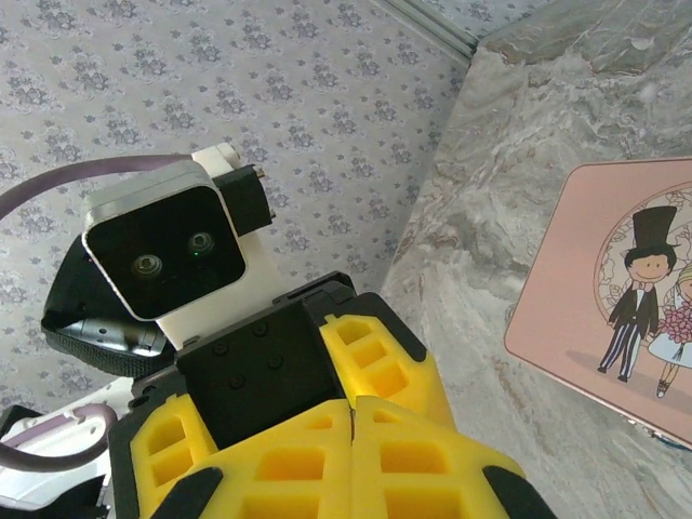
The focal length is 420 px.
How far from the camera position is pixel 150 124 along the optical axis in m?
0.67

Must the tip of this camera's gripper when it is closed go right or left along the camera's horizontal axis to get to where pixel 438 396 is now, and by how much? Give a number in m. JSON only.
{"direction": "right", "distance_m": 0.025}

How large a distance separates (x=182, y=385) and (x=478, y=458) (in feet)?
0.35

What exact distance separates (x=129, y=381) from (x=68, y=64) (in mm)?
549

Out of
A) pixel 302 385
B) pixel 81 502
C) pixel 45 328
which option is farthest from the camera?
pixel 81 502

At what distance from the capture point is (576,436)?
1.225 ft

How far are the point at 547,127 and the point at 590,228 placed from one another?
0.26 meters

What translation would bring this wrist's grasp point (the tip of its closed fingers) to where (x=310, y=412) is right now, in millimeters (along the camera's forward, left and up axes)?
(-10, 8, 5)

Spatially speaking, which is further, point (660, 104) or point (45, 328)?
point (660, 104)

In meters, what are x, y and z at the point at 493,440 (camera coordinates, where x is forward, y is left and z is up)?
(0.448, -0.156, -0.193)

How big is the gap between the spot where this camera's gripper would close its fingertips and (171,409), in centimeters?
6.8

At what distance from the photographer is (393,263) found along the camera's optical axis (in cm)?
76.6

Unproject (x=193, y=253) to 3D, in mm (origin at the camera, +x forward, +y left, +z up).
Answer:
(145, 53, 2)

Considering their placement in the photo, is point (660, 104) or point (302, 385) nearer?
point (302, 385)

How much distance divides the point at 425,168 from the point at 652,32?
1.443ft

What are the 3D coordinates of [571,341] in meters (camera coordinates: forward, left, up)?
(0.316, -0.169, -0.061)

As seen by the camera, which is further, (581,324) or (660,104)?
(660,104)

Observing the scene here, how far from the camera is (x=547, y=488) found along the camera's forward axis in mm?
380

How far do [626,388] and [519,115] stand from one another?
1.435 feet

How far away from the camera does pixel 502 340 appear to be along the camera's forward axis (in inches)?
19.12

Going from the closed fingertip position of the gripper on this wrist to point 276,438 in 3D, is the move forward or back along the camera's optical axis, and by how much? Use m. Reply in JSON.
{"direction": "back", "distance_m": 0.020}

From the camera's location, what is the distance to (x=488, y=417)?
1.527 ft

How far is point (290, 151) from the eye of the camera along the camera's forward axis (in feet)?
2.46

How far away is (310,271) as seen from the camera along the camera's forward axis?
0.80 meters

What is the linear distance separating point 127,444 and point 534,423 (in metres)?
0.40

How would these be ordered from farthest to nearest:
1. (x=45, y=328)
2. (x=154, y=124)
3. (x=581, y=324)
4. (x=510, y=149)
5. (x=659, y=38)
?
1. (x=154, y=124)
2. (x=510, y=149)
3. (x=659, y=38)
4. (x=581, y=324)
5. (x=45, y=328)

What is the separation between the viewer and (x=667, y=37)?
0.43 meters
